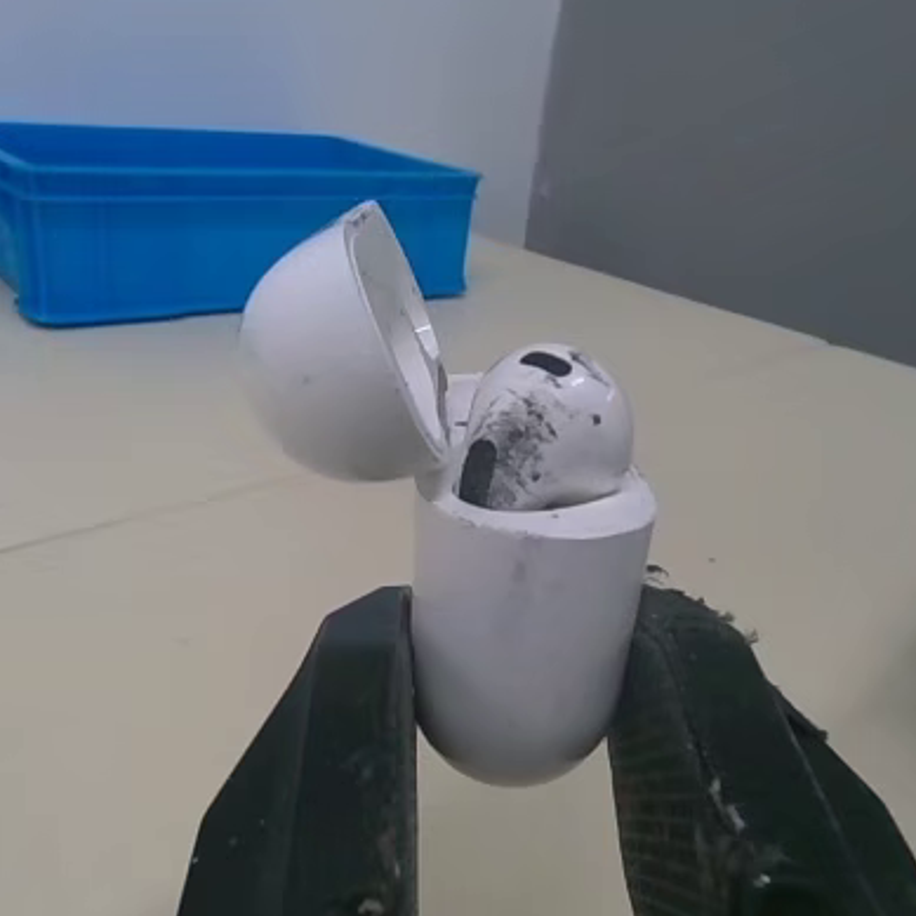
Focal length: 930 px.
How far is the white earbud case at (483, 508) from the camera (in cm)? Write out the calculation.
Actual size: about 4.9 cm
Endpoints: (337, 223), (602, 738)
Size in pixels = sqrt((602 - 337)^2 + (738 - 223)^2) = 579 px
Distance from the camera = focal length * actual size / size in pixels = 930 * 4.9 / 579 = 7.9 cm
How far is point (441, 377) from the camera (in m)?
0.081
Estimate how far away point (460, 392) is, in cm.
8.0
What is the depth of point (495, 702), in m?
0.078
